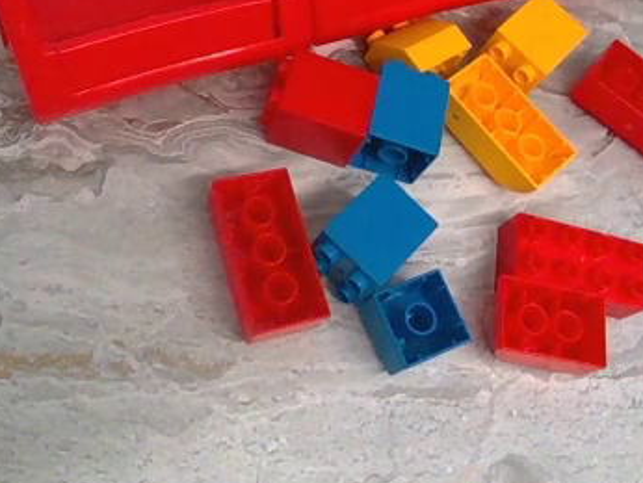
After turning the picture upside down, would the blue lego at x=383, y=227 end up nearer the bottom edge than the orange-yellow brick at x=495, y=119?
No.
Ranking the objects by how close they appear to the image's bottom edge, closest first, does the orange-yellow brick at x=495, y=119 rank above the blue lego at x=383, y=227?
No.
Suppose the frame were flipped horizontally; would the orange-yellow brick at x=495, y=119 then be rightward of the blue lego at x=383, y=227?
No.
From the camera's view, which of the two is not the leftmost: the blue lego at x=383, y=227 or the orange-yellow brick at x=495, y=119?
The orange-yellow brick.
